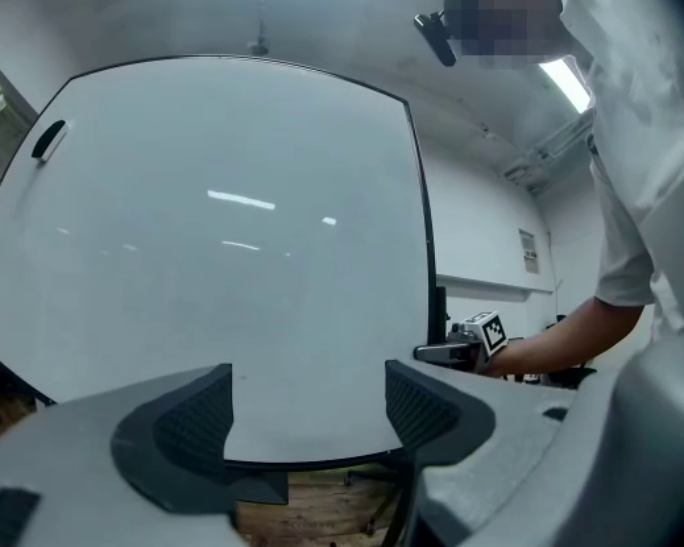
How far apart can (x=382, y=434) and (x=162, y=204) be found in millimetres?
530

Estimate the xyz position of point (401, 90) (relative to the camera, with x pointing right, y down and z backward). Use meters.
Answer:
(0.678, -1.869, -1.606)

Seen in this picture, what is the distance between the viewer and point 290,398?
10.28 inches

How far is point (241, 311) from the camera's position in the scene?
9.47 inches

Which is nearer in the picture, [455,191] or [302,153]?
[302,153]

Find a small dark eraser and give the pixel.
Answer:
(50, 137)

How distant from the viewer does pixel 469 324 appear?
0.357 metres

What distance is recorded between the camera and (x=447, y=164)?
219.4 centimetres

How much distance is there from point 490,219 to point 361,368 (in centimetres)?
276.0

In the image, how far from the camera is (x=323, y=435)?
0.271m

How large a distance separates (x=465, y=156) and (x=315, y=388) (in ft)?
10.719

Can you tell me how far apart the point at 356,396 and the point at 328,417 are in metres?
0.056

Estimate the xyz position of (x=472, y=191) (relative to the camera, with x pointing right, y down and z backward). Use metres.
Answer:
(1.648, -0.993, -2.212)

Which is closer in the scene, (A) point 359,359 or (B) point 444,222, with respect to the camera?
(A) point 359,359

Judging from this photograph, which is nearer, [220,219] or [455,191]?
[220,219]

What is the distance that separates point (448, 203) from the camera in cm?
204.0

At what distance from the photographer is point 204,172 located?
18.4cm

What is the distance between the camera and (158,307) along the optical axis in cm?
20.0
